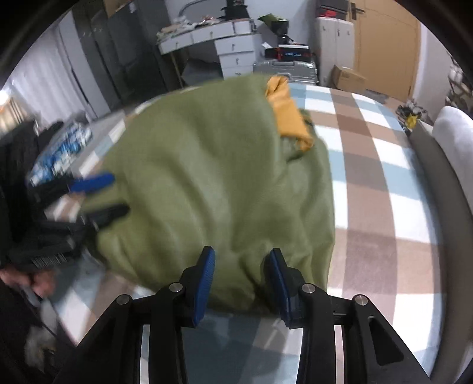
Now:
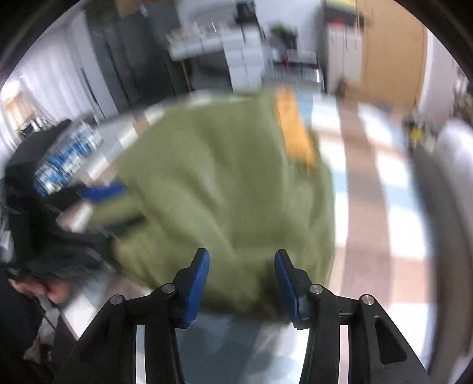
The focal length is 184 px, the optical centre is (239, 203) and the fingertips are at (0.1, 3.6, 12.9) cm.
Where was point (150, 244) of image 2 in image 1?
[134, 234]
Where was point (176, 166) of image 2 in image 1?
[163, 153]
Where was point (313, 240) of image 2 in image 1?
[309, 225]
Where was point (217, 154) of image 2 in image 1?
[205, 139]
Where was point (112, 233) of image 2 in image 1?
[94, 222]
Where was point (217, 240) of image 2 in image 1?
[203, 230]
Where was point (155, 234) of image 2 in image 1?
[139, 224]
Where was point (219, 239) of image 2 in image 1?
[205, 229]
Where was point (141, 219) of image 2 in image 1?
[125, 208]
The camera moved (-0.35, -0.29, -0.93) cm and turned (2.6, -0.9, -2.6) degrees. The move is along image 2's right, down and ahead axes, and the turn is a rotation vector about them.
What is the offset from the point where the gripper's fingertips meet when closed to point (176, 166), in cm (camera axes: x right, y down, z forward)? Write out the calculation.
Match in image 1: (163, 153)
Lens distortion: small
With the camera's turn undone = (163, 153) rotated by (-2.6, 0.9, 2.6) degrees = (169, 159)
Disparity in x = 169 - 176 = -7 px, too small to triangulate
Estimated depth ~ 16.2 cm
Right of the camera ~ -6.0 cm
Down from the camera ~ -3.5 cm
From the fingertips = (right, down, depth) - fingertips = (-6.0, -3.5, 16.2) - (0.1, 3.6, 12.9) = (-6.1, -7.1, 3.3) cm
Between the fingers? no
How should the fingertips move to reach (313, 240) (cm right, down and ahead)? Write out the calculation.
Match in image 1: (309, 225)
Lens distortion: small
With the camera's turn undone = (309, 225) rotated by (-2.6, 0.9, 2.6) degrees = (312, 237)
Disparity in y = 237 - 240 = -3 px, too small to triangulate
Estimated depth ~ 14.5 cm
Right of the camera ~ 6.2 cm
Down from the camera ~ 3.1 cm
From the fingertips = (right, down, depth) - fingertips = (6.2, 3.1, 14.5) - (0.1, 3.6, 12.9) = (6.1, -0.5, 1.6) cm
Between the fingers? no
